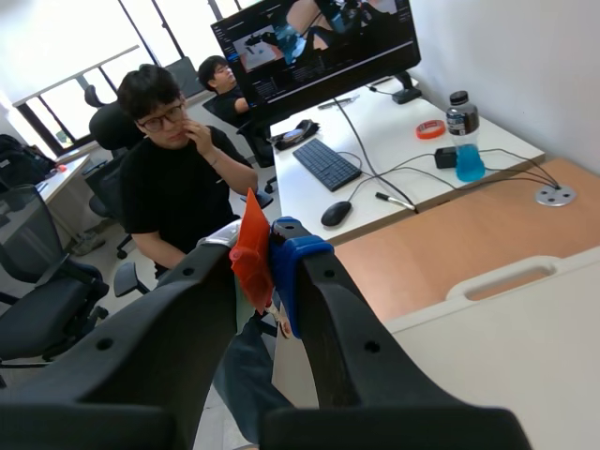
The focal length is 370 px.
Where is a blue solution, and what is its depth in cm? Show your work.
Position in the image: (470, 164)
Edges: (470, 144), (470, 181)
Size in pixels = 181 - 144 = 37 px
True size ≈ 9.1 cm
Depth = focal length · true size / size in pixels = 370 · 9.1 / 37 = 91.0 cm
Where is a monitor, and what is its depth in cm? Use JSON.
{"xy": [296, 53], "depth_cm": 119.1}
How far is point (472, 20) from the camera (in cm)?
101.8
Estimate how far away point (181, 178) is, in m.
1.285
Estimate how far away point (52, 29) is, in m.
2.782
